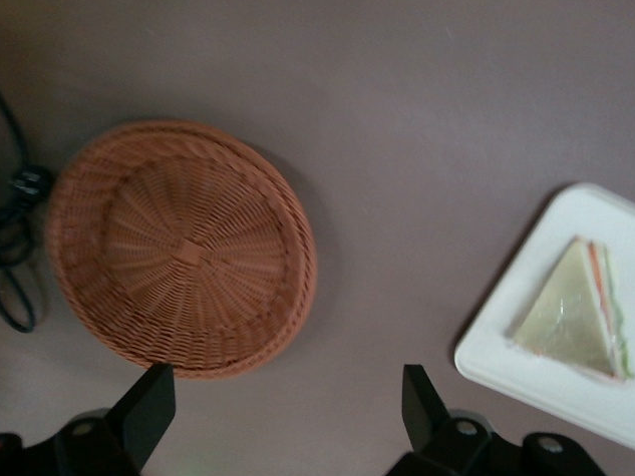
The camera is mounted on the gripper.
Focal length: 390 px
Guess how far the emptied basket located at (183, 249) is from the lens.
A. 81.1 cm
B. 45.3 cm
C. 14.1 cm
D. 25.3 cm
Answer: B. 45.3 cm
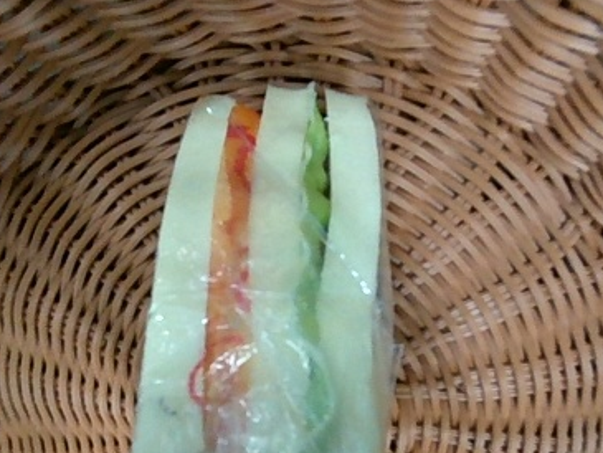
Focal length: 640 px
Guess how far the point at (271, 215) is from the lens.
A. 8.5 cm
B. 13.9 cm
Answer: B. 13.9 cm
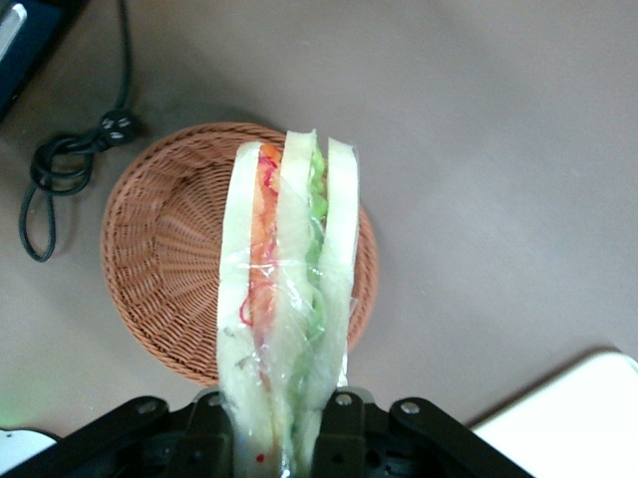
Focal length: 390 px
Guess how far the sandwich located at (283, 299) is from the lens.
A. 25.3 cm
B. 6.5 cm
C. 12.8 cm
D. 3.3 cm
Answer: C. 12.8 cm
